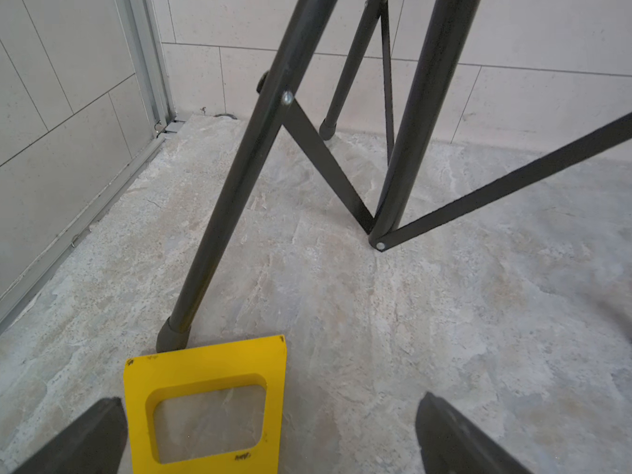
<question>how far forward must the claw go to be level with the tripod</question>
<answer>about 11.1 centimetres</answer>
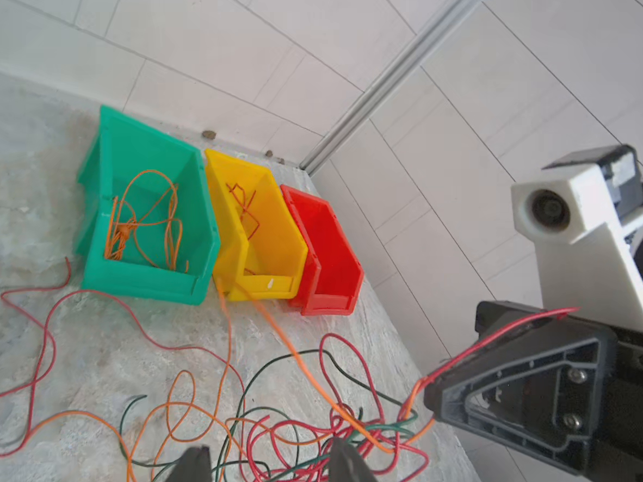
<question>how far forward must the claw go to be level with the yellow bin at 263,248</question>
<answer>about 40.6 centimetres</answer>
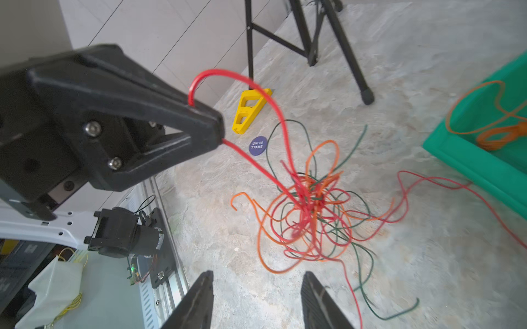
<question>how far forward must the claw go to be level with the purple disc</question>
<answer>about 36.3 centimetres</answer>
